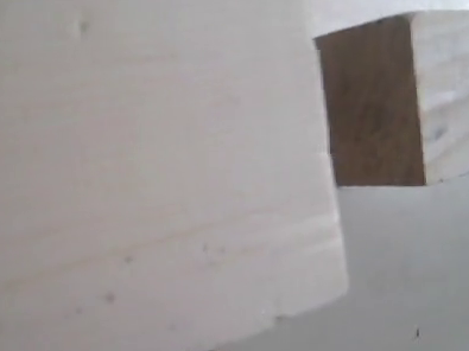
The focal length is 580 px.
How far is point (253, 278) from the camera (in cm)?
8.4
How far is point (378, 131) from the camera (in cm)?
18.4
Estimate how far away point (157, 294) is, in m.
0.08
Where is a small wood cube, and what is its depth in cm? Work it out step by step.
Pixel: (416, 84)
Opposite edges: (406, 14), (429, 183)
Apparent size = √((429 - 406)² + (183 - 14)²) = 171 px
True size ≈ 5.0 cm
Depth = focal length · true size / apparent size = 580 · 5.0 / 171 = 17.0 cm
